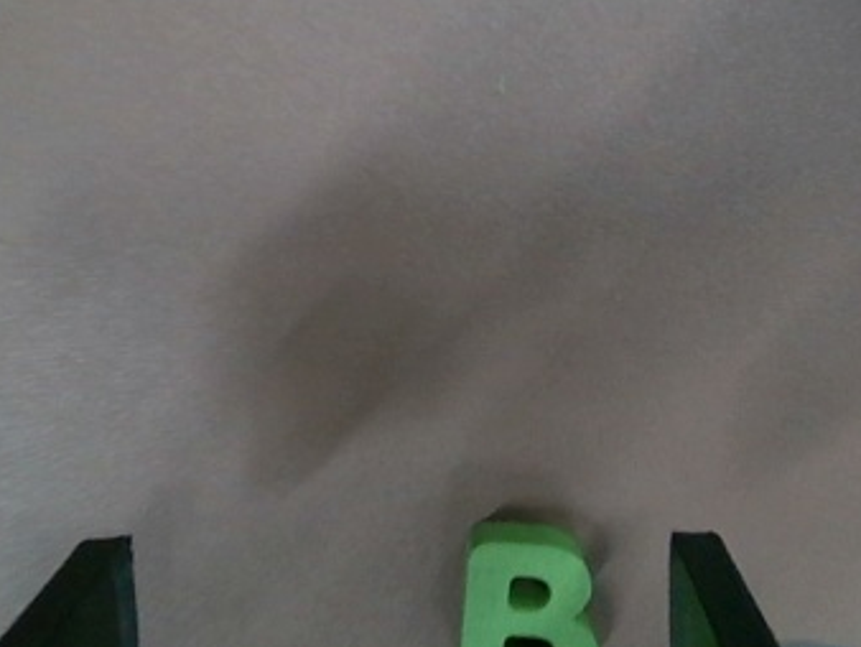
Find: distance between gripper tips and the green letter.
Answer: 34 mm
